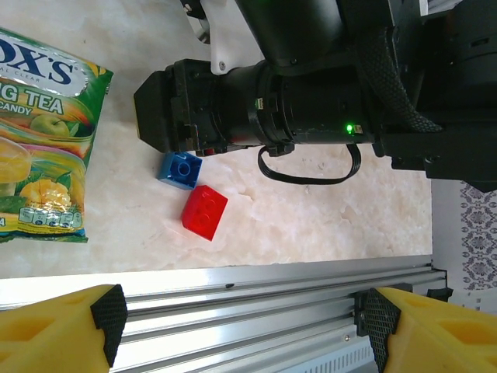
Ignoring sideways offset, the blue lego seen at [180, 170] is ahead of the fingertips along the tool axis by eight inches.
To reach the blue lego seen at [180, 170], the hand has to go left.
